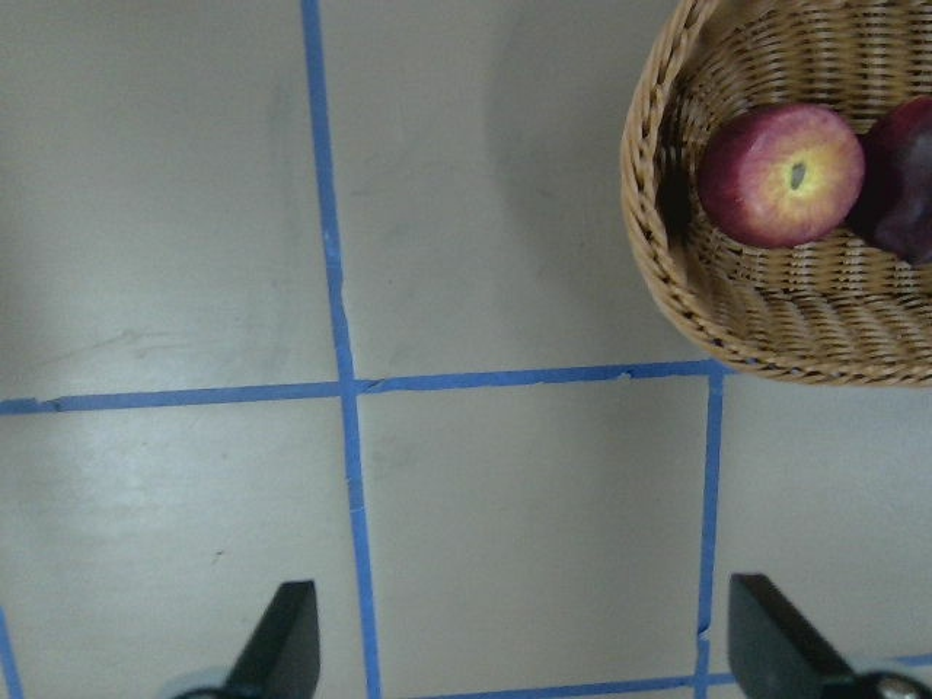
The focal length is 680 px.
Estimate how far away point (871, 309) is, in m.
0.41
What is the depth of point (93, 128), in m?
0.38
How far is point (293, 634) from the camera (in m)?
0.13
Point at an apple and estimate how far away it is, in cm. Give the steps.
Pixel: (781, 168)
Endpoints: (780, 105), (780, 246)
Size in the image = 246 - 105 = 141 px
True size ≈ 6.9 cm
Depth = focal length * true size / size in the image = 680 * 6.9 / 141 = 33.3 cm
